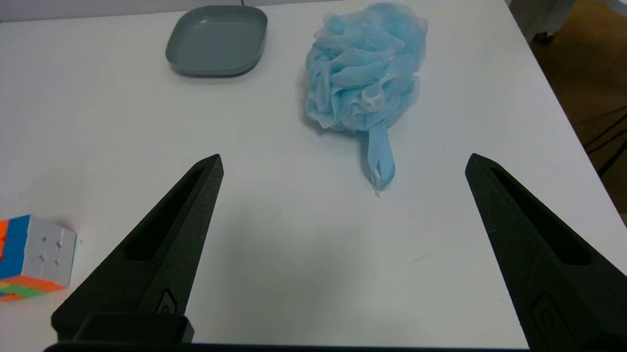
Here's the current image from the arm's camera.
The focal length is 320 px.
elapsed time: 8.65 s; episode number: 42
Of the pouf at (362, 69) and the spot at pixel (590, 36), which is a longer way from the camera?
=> The spot at pixel (590, 36).
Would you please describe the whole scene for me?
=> The camera looks down past two black gripper fingers at a pale work area. A light blue mesh bath pouf with a hanging loop lies near the top, with a shallow grey dish to its left. A colourful puzzle cube is partly visible at the left edge, and some dark cables can be seen at the far right.
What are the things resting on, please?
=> A white tabletop.
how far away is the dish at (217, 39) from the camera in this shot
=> 0.455m.
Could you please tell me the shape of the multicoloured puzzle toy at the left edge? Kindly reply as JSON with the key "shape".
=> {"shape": "cube"}
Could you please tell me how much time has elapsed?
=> The elapsed time is 8.65 seconds.
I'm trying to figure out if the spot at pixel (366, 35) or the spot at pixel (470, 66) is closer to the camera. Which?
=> The spot at pixel (366, 35).
